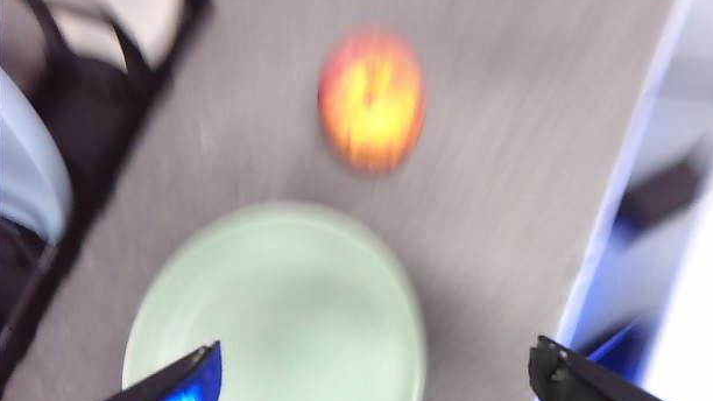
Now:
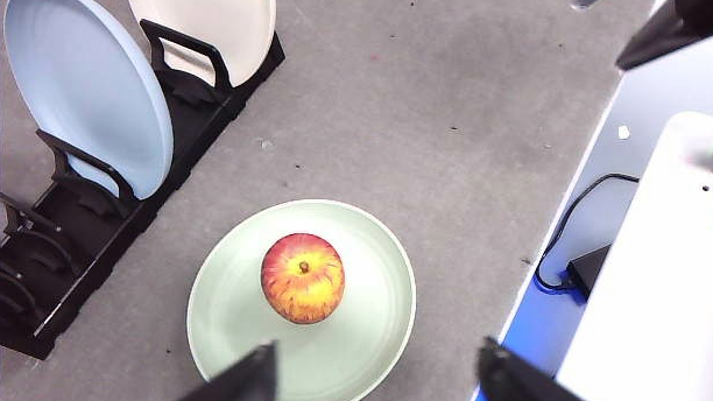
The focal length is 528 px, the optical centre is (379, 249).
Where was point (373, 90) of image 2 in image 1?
[338, 35]
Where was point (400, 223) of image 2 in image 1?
[393, 225]
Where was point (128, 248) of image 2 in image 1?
[53, 298]
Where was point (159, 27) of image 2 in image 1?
out of view
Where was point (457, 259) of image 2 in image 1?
[477, 270]
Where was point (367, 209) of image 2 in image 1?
[347, 210]
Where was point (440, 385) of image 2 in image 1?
out of view
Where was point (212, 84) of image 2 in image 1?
[124, 60]
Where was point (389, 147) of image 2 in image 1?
hidden
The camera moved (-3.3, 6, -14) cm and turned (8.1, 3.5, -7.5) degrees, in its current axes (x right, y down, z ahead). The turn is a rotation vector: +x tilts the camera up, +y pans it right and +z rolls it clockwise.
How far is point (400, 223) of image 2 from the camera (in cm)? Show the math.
In image 1: (393, 225)
Lens distortion: small
Corrected for the turn = (393, 225) rotated by (-8.1, -3.5, 7.5) degrees = (359, 300)
Disparity in y = 300 - 223 = 77 px
Pixels from centre = 300 - 249 = 51 px
Depth = (focal length * move down - pixels from centre * move ahead) / disparity = (528 * 6 - 51 * (-14)) / 77 = (3168 - (-714)) / 77 = 3882 / 77 = 50.4 cm
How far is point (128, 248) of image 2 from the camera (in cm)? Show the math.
In image 1: (53, 298)
Lens distortion: small
Corrected for the turn = (53, 298) rotated by (-8.1, -3.5, 7.5) degrees = (-9, 330)
Disparity in x = -9 - 128 = -137 px
Pixels from centre = -9 - 379 = -388 px
Depth = (focal length * move right - pixels from centre * move ahead) / disparity = (528 * (-3.3) - (-388) * (-14)) / (-137) = (-1742.4 - 5432) / (-137) = -7174.4 / (-137) = 52.4 cm
